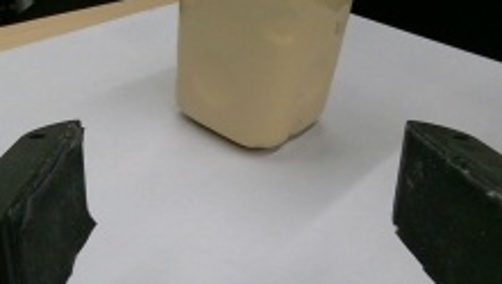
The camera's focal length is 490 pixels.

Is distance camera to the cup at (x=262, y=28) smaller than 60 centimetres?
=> Yes
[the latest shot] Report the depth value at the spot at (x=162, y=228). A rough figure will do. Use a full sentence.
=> The camera sees the spot at (x=162, y=228) at a depth of 24 centimetres.
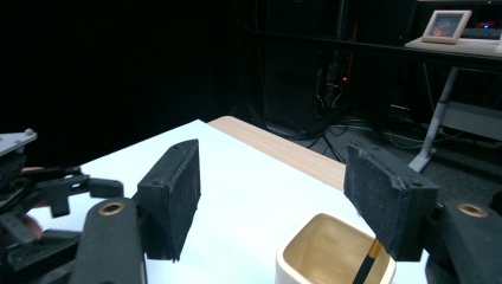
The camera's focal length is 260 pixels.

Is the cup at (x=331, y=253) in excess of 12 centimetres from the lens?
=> Yes
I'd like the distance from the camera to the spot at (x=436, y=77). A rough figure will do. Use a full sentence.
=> The z-distance from the camera to the spot at (x=436, y=77) is 158 centimetres.
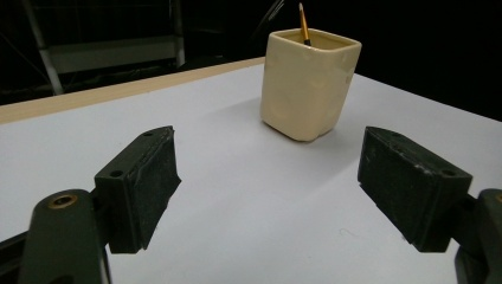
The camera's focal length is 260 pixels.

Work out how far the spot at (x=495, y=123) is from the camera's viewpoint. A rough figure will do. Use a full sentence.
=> The scene depth at the spot at (x=495, y=123) is 40 centimetres.
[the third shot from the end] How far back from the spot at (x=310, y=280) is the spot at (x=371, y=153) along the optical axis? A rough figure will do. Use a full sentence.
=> The distance from the camera to the spot at (x=371, y=153) exceeds that to the spot at (x=310, y=280) by 10 centimetres.
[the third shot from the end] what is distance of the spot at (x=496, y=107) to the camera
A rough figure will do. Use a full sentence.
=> Seen from the camera, the spot at (x=496, y=107) lies at a depth of 41 centimetres.
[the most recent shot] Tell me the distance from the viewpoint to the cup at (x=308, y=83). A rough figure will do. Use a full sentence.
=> Judging by eye, the cup at (x=308, y=83) is 26 centimetres from the camera.
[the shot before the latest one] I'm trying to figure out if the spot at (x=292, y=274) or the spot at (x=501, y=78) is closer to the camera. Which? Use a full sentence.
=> Comparing how far the spot at (x=292, y=274) and the spot at (x=501, y=78) are from the camera, the nearer is the spot at (x=292, y=274).
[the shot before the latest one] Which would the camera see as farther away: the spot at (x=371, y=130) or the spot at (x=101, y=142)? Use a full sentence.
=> Between the spot at (x=371, y=130) and the spot at (x=101, y=142), the greater distance from the camera belongs to the spot at (x=371, y=130).
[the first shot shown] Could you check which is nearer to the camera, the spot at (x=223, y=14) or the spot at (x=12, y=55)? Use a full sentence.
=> Looking at the spot at (x=223, y=14) and the spot at (x=12, y=55), the camera sits closer to the spot at (x=223, y=14).
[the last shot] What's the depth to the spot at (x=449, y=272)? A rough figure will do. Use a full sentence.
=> The distance between the lens and the spot at (x=449, y=272) is 18 centimetres.
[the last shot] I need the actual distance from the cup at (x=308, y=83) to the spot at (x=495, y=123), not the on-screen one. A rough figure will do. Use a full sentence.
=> The actual distance between the cup at (x=308, y=83) and the spot at (x=495, y=123) is close to 36 centimetres.
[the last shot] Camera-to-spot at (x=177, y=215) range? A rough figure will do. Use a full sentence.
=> The distance from the camera to the spot at (x=177, y=215) is 21 centimetres.
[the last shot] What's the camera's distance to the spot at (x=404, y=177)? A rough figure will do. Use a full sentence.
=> From the lens, the spot at (x=404, y=177) is about 8 centimetres away.
